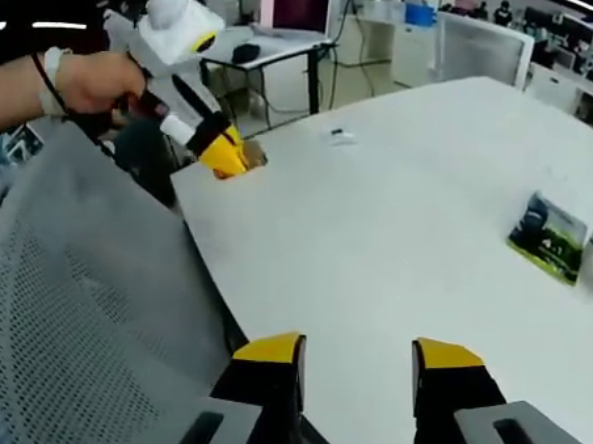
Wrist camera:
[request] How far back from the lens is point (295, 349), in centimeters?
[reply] 9.6 cm
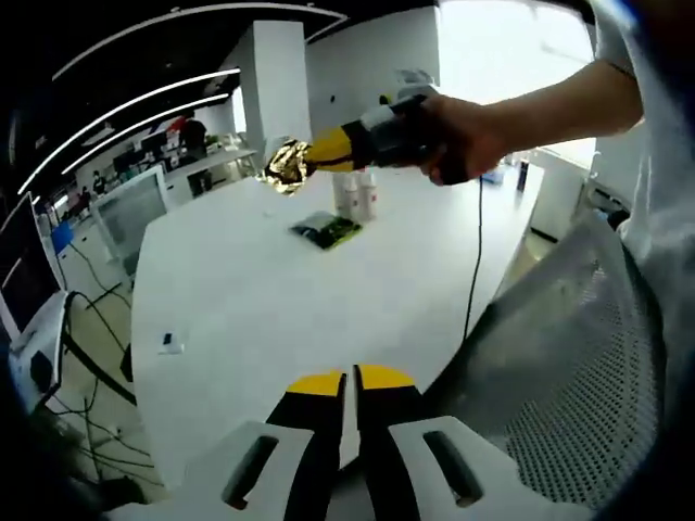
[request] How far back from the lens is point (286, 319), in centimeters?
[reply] 32.1 cm
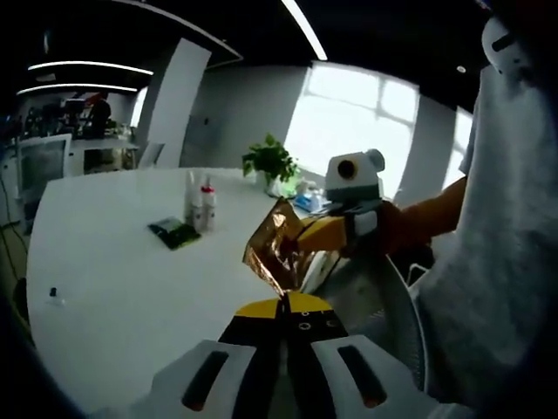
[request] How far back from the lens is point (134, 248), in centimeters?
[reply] 34.4 cm
